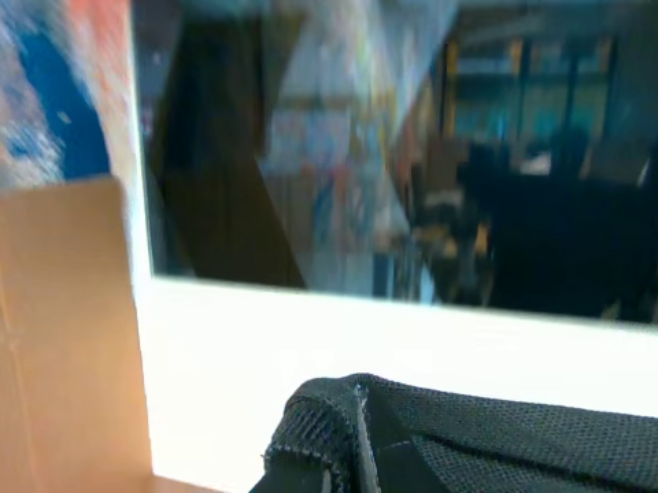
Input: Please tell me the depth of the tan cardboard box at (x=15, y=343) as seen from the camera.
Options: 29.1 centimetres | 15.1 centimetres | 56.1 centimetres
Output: 56.1 centimetres
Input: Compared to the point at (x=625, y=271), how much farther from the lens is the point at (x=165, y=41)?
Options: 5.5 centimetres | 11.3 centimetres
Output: 11.3 centimetres
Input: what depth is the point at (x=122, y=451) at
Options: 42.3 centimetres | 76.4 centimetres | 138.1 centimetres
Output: 76.4 centimetres
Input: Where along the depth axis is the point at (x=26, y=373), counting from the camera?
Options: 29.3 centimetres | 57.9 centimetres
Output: 57.9 centimetres
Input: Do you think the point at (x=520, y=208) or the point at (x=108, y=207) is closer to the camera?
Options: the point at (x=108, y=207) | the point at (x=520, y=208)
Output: the point at (x=520, y=208)
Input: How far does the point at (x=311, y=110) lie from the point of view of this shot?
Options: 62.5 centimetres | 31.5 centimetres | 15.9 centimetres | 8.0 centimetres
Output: 62.5 centimetres
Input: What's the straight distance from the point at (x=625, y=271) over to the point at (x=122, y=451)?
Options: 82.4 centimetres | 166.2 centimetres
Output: 82.4 centimetres
